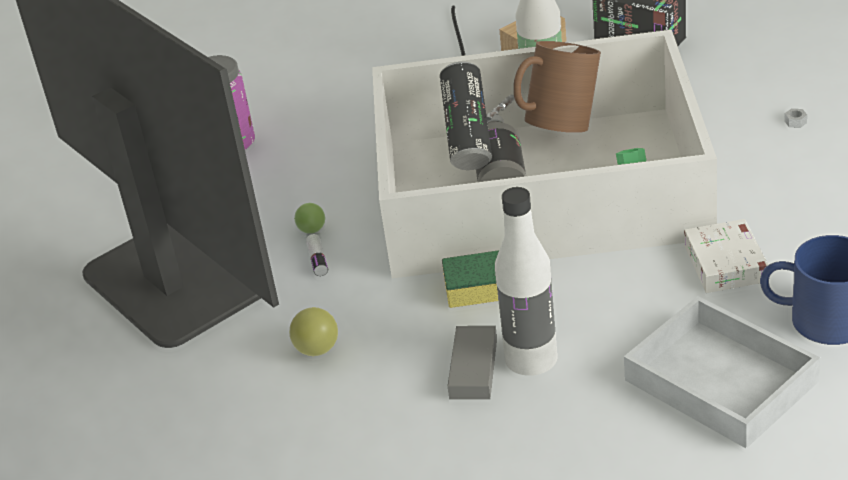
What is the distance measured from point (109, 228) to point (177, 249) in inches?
4.95

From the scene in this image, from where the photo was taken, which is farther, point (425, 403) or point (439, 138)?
point (439, 138)

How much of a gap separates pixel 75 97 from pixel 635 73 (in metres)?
0.735

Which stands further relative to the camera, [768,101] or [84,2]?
[768,101]

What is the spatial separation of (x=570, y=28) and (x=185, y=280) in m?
0.743

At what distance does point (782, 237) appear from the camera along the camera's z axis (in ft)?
6.224

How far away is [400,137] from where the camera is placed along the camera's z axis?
2140mm

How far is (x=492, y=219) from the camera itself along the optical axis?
1.872m

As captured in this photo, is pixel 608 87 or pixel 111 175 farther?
pixel 608 87

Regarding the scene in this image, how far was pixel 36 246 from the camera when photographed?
2.055 meters

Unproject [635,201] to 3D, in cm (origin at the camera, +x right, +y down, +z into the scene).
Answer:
(25.3, -4.6, 186.7)

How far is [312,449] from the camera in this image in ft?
5.590

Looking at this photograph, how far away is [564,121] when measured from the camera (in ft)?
6.613

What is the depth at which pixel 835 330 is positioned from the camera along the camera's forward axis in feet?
5.665

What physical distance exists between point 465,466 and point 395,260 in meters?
0.335

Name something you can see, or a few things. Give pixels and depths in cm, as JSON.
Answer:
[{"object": "can", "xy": [465, 116], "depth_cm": 196.1}, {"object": "sponge", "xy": [470, 279], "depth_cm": 184.7}]

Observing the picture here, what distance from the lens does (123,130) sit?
1.777 m

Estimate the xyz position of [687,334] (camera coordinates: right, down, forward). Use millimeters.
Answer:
(299, 107, 1776)
